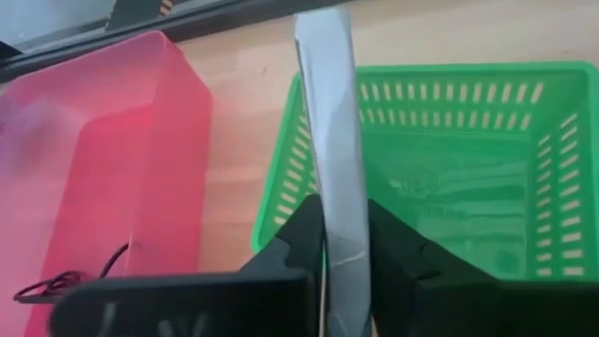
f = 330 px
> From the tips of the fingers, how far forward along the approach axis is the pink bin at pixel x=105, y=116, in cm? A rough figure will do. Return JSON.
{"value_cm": 24}
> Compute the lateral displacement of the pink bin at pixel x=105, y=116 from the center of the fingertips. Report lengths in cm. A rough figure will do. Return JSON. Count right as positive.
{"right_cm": -24}
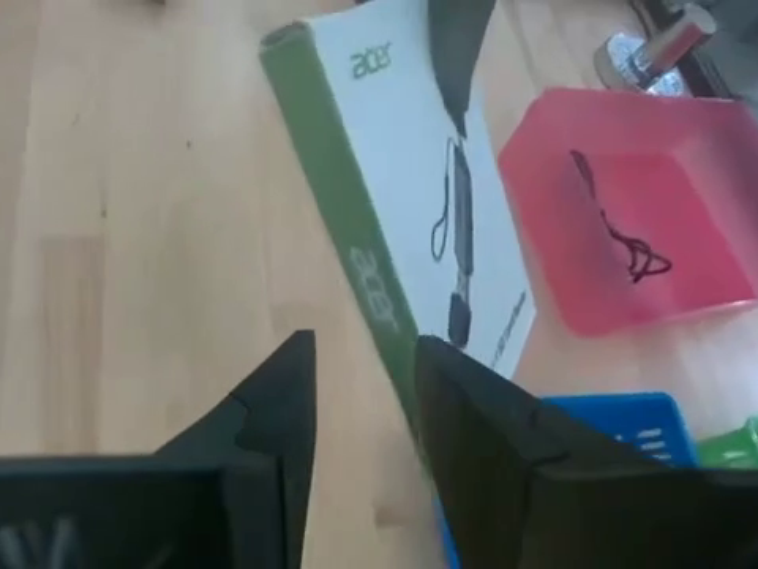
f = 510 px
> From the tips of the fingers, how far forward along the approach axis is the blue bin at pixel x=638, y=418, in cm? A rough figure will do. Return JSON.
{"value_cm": 17}
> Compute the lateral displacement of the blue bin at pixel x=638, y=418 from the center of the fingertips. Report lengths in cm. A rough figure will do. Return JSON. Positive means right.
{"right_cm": 19}
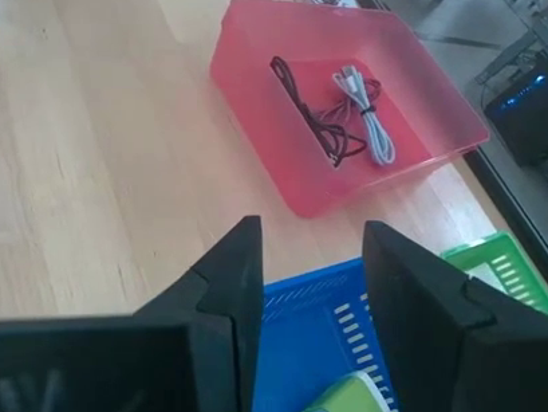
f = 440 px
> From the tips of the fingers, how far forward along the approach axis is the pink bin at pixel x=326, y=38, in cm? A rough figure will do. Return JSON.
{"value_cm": 40}
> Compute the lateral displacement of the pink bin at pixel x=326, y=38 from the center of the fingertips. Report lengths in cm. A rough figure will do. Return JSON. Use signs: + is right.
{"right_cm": 4}
